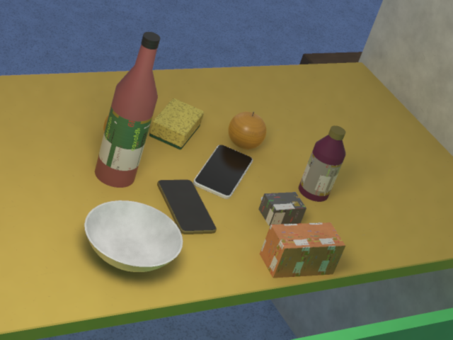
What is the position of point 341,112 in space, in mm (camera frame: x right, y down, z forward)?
(257, -127, 2430)

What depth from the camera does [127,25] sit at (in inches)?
163.13

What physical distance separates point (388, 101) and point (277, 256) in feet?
2.538

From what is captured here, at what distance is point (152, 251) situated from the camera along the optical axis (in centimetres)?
186.4

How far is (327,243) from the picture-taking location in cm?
190.6

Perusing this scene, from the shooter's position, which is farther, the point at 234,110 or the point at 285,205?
the point at 234,110

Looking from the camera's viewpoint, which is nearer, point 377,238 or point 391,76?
point 377,238

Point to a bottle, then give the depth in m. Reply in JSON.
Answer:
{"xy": [129, 119], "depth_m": 1.901}

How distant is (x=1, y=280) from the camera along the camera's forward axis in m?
1.715

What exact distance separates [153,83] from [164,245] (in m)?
0.283

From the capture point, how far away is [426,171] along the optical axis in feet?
7.637

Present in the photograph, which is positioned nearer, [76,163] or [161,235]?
[161,235]

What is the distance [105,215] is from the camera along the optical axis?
1867 mm

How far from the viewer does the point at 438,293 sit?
2488 millimetres

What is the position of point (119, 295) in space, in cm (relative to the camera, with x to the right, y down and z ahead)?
(-17.4, 20.3, 176.1)

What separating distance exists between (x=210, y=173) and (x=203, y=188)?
0.154 ft

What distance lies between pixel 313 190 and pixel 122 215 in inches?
16.47

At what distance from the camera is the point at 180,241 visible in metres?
1.837
